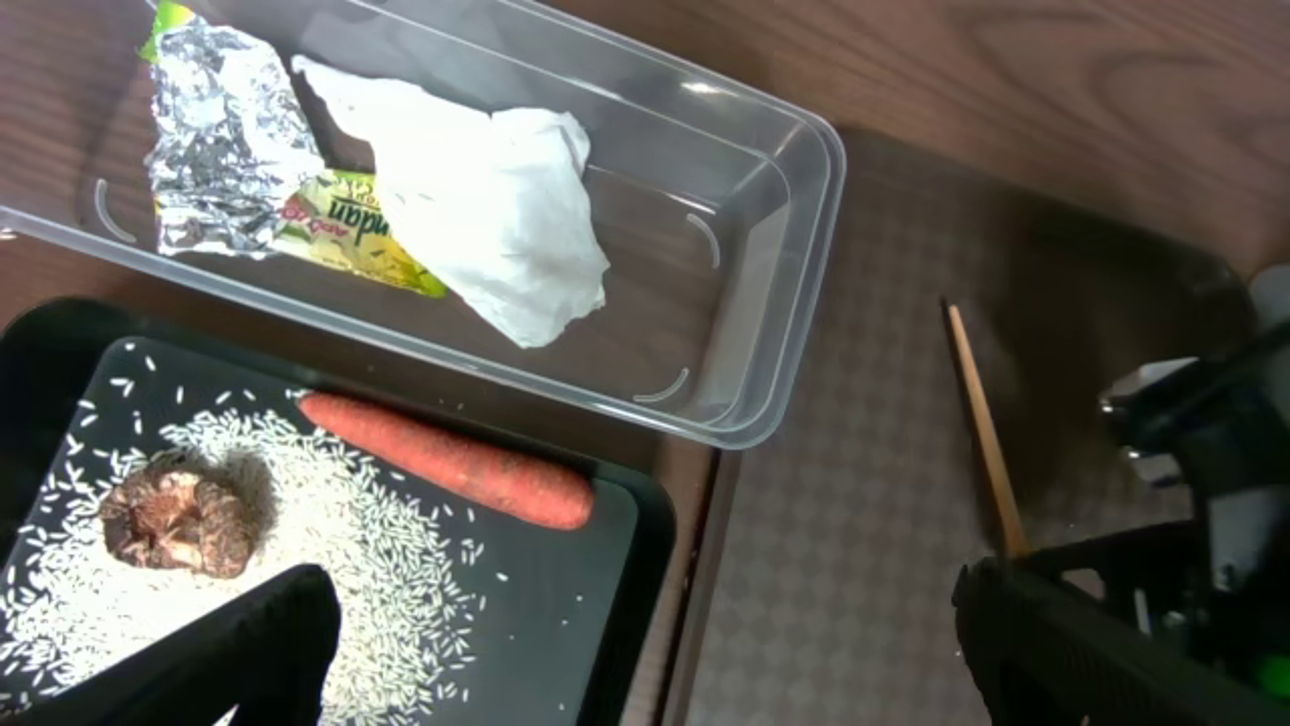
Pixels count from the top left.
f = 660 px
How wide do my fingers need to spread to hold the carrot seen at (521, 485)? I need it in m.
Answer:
Approx. 0.023 m
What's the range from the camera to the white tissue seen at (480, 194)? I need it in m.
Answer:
Approx. 0.291 m
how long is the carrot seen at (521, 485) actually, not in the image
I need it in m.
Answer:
Approx. 0.130 m
